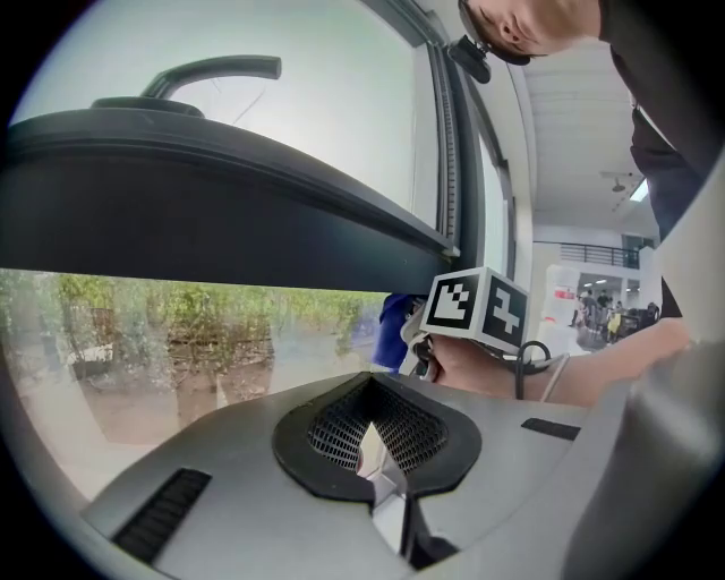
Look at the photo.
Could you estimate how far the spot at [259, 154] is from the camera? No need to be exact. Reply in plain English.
It's 78 mm away.

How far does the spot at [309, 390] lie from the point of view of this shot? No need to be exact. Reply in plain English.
It's roughly 81 mm from the lens.

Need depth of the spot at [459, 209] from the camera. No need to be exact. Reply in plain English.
It's roughly 272 mm from the lens.

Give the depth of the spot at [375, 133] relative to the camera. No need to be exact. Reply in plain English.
I'd say 234 mm.

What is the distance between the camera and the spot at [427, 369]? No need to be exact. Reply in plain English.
It's roughly 184 mm from the lens.

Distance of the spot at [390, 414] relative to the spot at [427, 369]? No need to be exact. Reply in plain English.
Roughly 120 mm in a straight line.

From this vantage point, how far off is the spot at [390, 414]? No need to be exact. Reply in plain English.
83 mm or so.

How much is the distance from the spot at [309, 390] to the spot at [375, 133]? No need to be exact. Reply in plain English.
It comes to 356 mm.

